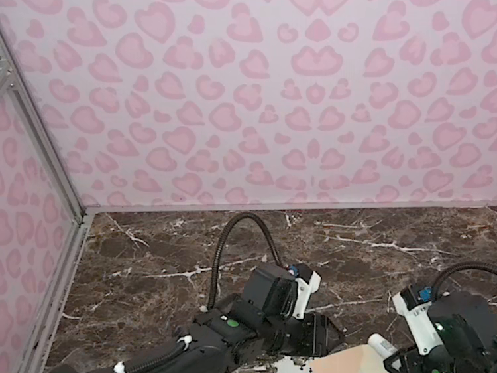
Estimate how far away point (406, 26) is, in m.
0.936
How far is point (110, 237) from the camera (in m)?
1.185
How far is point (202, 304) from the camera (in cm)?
105.4
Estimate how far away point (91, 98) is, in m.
1.041
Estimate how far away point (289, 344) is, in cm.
74.8
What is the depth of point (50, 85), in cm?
101.3
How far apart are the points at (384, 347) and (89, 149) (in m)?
0.808
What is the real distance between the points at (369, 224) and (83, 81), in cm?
69.9
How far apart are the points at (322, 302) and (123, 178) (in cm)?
57.4
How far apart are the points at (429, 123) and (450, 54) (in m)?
0.158
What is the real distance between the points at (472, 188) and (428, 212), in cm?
12.7
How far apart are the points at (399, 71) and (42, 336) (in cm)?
92.0
